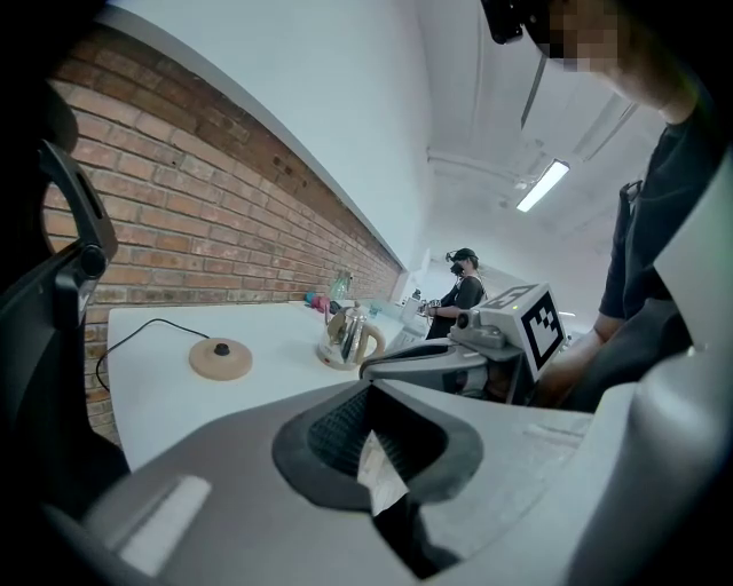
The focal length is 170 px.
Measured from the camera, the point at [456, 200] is 305.1 cm away.
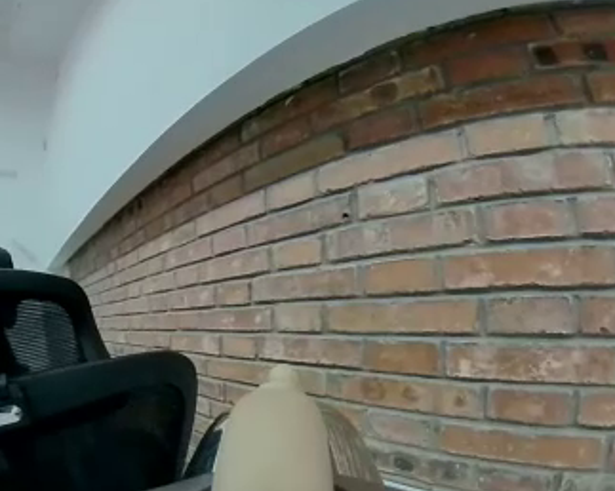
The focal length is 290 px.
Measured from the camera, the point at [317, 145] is 53.7 cm away.
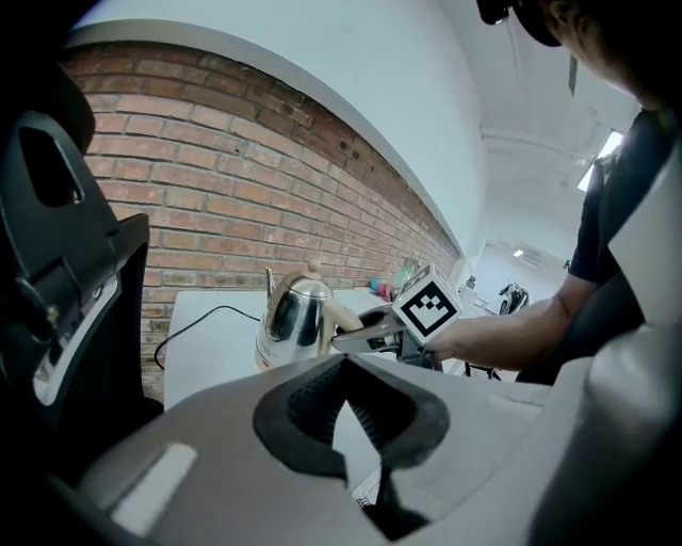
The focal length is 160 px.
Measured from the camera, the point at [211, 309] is 36.5 cm away.
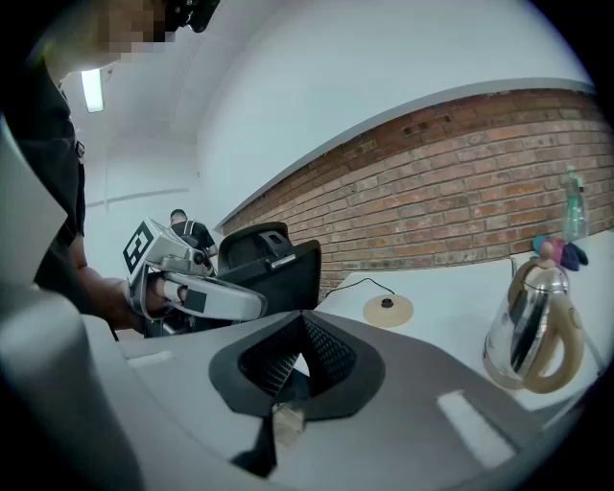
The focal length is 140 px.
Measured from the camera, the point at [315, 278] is 65.6 cm away.
